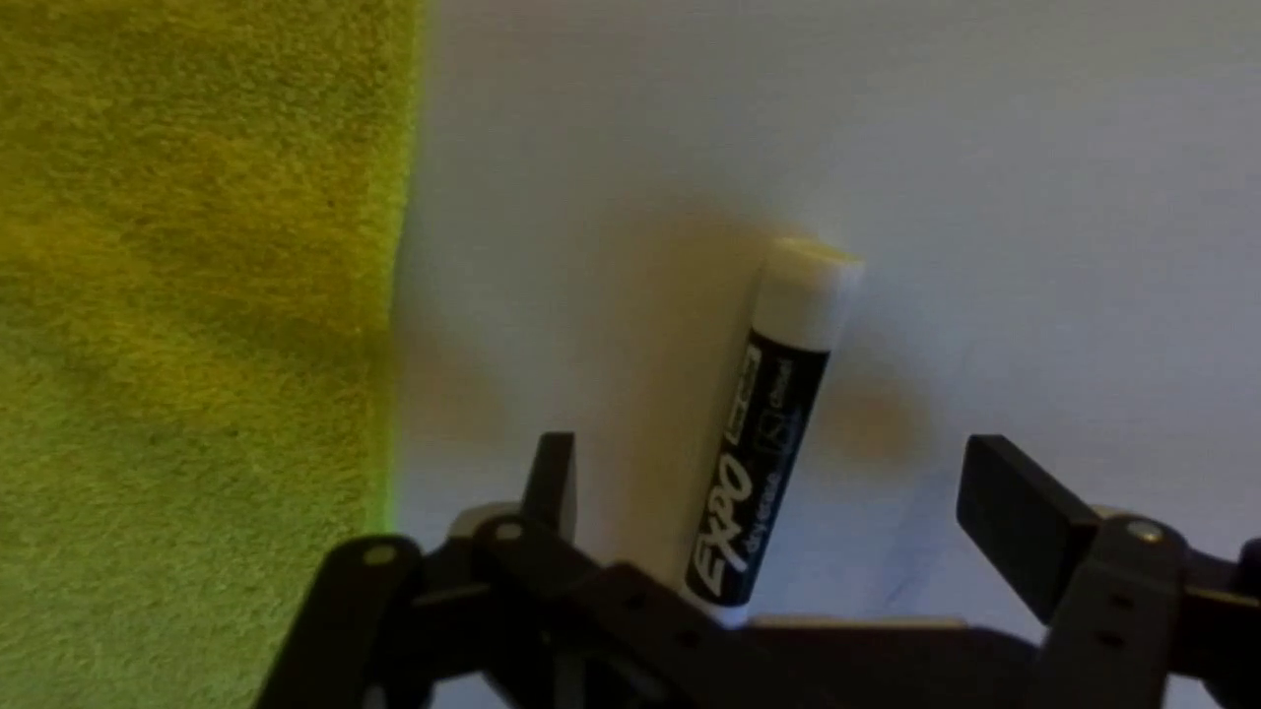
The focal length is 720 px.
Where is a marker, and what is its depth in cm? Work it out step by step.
Pixel: (812, 277)
Endpoints: (726, 418), (800, 443)
Size in the image = √((800 − 726)² + (443 − 418)²) = 78 px
Physical size ≈ 1.7 cm
Depth = focal length × physical size ÷ size in the image = 720 × 1.7 ÷ 78 = 15.7 cm
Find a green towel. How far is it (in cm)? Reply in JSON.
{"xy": [208, 114], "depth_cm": 14.3}
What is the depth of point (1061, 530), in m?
0.12
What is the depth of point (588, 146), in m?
0.15
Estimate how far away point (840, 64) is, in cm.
14.2
